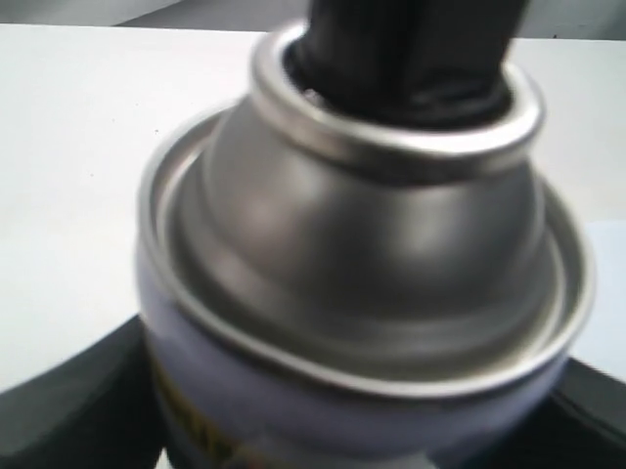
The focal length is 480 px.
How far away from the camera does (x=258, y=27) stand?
2.202ft

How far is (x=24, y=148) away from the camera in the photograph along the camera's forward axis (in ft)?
0.910

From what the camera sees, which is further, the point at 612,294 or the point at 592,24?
the point at 592,24

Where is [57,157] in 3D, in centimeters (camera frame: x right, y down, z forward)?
(-14.4, -3.1, 27.5)

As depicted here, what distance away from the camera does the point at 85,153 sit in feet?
0.922

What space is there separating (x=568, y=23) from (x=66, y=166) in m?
0.856

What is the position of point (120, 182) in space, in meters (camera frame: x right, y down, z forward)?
(-0.105, -0.017, 0.267)

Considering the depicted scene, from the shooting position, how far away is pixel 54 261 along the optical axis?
8.71 inches

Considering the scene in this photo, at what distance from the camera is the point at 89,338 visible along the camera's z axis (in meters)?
0.195

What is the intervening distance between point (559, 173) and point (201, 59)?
0.282 meters

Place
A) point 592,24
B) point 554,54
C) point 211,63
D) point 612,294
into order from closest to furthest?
point 612,294
point 211,63
point 554,54
point 592,24

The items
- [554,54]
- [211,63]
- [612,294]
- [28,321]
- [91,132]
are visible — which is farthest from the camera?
[554,54]

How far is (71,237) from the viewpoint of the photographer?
0.233 metres

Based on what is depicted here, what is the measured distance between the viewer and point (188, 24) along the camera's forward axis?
64.2cm

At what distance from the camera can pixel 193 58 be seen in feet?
1.277

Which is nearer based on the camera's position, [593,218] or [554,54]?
[593,218]

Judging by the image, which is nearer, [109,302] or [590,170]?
[109,302]

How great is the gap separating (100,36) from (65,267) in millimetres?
248

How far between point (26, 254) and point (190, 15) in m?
0.498

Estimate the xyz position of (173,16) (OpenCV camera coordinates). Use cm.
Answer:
(-17.8, -25.5, 63.0)

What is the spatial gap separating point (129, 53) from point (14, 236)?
0.666 ft

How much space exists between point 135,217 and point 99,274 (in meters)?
0.039

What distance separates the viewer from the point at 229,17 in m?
0.650
